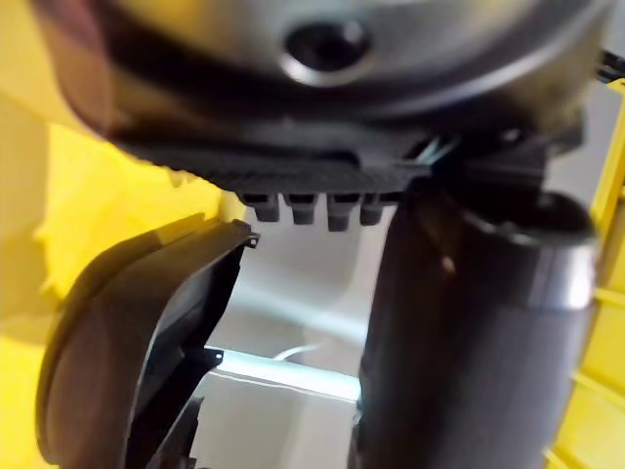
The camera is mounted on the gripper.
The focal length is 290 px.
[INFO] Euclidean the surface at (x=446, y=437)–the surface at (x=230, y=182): 2.7 in
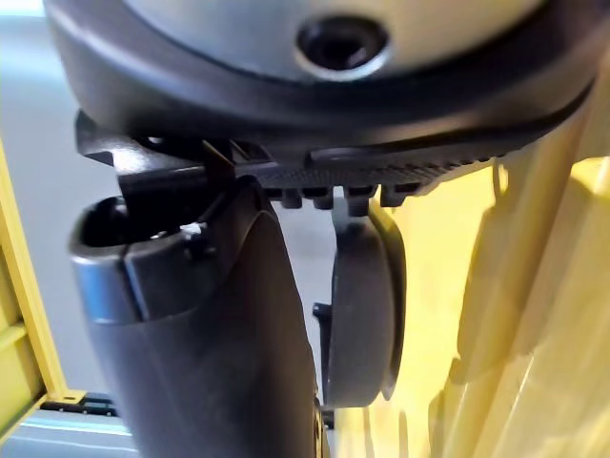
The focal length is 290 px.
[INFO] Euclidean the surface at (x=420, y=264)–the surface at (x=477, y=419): 2.7 in
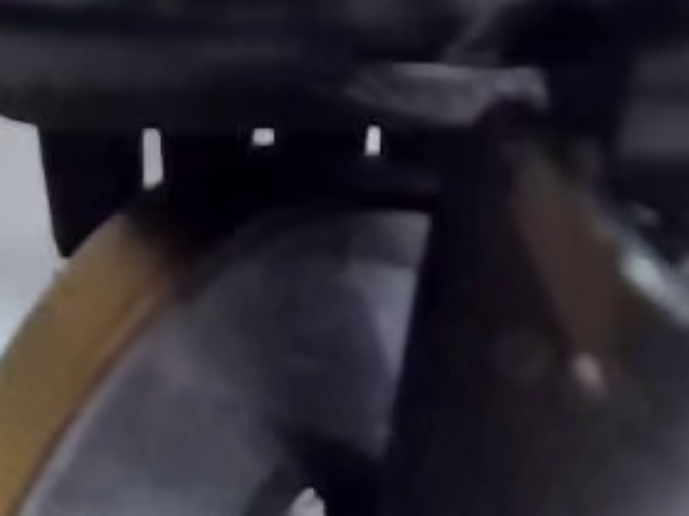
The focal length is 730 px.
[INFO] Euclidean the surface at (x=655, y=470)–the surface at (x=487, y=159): 1.0 in
